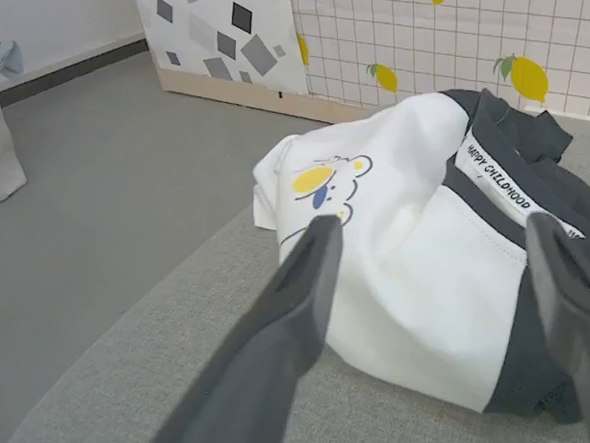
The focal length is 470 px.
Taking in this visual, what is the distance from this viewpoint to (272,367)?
0.078 m

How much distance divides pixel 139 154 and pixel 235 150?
0.248 metres

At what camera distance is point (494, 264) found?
0.198 metres

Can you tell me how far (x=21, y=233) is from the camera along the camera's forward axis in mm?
1130

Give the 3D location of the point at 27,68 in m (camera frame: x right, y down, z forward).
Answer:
(-0.812, -0.478, 1.657)

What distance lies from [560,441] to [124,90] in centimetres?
173.7

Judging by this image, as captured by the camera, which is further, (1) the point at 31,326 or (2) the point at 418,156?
(1) the point at 31,326

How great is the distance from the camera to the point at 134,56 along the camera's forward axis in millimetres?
1981

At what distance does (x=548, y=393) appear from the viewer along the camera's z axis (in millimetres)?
177

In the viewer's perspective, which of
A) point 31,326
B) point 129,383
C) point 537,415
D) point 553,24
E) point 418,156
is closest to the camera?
point 537,415

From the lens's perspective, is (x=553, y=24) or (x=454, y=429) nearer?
(x=454, y=429)

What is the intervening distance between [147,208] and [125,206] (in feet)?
0.178

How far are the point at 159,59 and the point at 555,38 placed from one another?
3.722 ft

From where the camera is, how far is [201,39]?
4.451ft

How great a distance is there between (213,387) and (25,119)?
1754 mm

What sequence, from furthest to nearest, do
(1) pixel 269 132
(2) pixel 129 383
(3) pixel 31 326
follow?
1. (1) pixel 269 132
2. (3) pixel 31 326
3. (2) pixel 129 383

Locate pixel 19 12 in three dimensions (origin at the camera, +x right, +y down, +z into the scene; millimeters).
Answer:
(-811, -632, 1592)

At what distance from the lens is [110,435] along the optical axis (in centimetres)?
27.5

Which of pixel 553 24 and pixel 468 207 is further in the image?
pixel 553 24

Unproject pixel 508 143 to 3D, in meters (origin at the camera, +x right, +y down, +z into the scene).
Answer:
(0.111, -0.041, 0.231)

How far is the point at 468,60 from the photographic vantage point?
3.081ft

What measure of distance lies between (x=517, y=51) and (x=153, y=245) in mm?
825

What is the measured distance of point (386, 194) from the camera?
0.229 m
